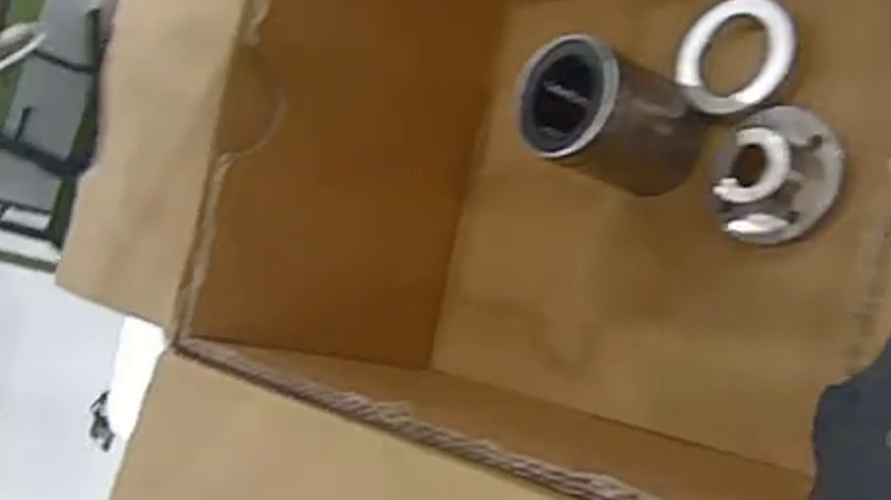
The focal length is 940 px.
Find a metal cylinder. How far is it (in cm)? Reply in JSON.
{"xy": [597, 112], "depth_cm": 36.7}
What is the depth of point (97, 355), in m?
2.407
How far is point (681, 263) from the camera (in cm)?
40.8
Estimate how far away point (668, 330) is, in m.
0.410
